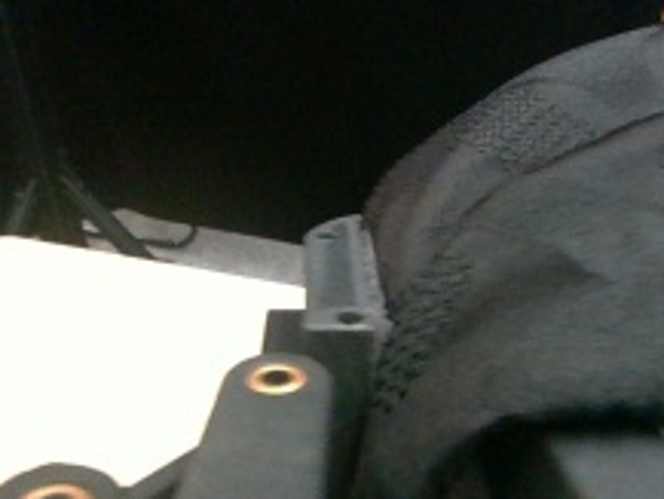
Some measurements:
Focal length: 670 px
### In this image, which is closer: pixel [53, 472] or pixel [102, 41]?
pixel [53, 472]

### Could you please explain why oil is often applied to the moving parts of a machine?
Oil reduces friction, so the parts move smoothly and wear out more slowly.

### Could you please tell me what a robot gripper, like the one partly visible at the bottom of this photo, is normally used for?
Grasping and holding objects

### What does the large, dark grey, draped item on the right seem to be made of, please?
Fabric

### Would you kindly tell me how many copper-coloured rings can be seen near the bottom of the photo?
There are two copper-coloured rings, one of them partly cut off by the bottom edge.

